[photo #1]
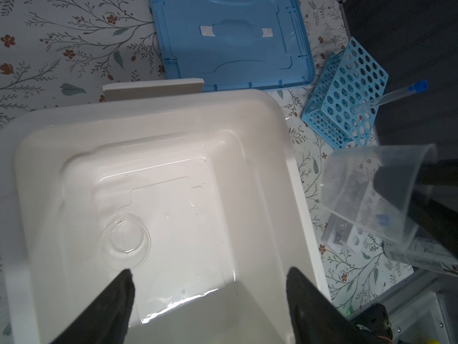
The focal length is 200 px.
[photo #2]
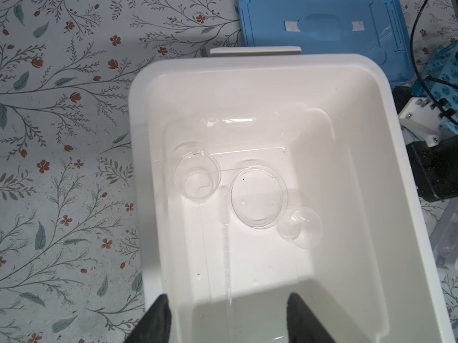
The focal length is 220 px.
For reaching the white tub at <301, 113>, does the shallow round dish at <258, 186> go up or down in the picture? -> up
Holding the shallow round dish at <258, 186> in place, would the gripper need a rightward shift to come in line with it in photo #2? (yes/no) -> yes
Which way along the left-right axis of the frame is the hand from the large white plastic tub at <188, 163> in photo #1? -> right
